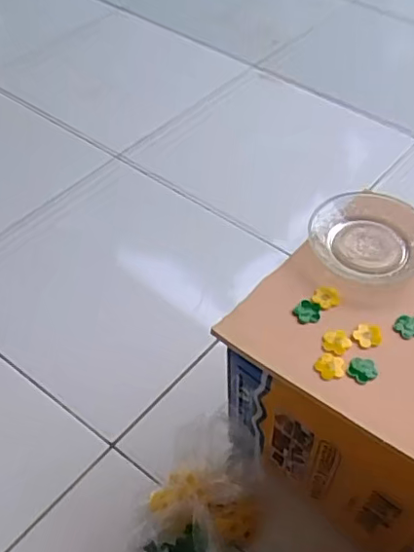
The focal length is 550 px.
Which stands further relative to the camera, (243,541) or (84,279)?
(84,279)

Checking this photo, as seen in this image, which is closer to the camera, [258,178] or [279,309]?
[279,309]

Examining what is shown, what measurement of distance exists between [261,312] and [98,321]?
543 mm

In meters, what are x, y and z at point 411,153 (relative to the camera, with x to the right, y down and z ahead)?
(0.354, -0.209, 0.955)

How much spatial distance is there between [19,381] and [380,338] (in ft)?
1.68

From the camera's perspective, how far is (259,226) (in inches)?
72.10

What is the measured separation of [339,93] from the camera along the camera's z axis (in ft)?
5.60

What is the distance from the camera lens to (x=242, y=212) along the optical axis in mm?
1770

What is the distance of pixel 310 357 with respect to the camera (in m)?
0.43

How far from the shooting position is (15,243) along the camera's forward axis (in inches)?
35.85

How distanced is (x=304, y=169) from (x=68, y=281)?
88.0 centimetres

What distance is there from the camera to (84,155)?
1.02 meters

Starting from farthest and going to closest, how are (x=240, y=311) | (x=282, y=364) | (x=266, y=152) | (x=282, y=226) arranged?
1. (x=282, y=226)
2. (x=266, y=152)
3. (x=240, y=311)
4. (x=282, y=364)

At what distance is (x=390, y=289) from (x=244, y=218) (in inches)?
53.24

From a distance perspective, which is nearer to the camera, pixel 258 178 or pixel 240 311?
pixel 240 311

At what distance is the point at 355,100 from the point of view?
1768 mm

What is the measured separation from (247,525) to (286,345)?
0.25m

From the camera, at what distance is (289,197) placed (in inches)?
67.95

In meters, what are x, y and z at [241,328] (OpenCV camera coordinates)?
(0.029, 0.045, 0.457)

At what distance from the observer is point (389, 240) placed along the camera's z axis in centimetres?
50.2

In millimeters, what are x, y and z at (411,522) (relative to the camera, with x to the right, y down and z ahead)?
(172, 206, 426)

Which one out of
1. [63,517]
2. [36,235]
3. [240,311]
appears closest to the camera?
[240,311]

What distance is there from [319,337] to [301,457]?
13.8 centimetres
